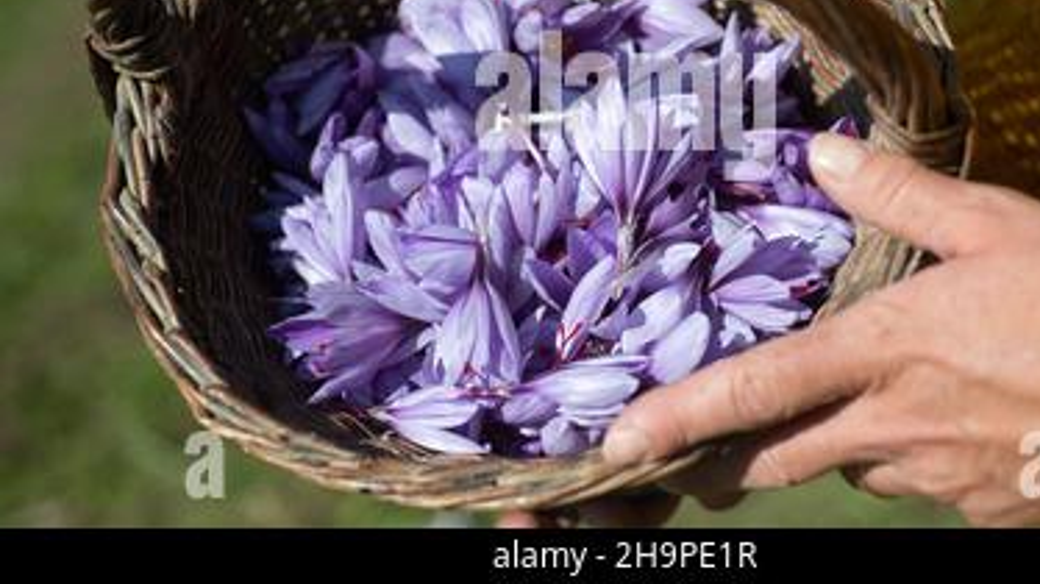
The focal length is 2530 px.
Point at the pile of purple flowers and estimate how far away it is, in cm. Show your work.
Position in the image: (535, 204)
Edges: (273, 260), (852, 126)
Apparent span = sqrt((852 - 273)^2 + (260 - 126)^2) = 594 px
Actual span ≈ 19.4 cm
Distance from the camera = focal length * actual span / apparent span = 2530 * 19.4 / 594 = 82.6 cm
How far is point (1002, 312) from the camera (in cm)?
68.3
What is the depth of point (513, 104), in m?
0.87
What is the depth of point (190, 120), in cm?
82.4
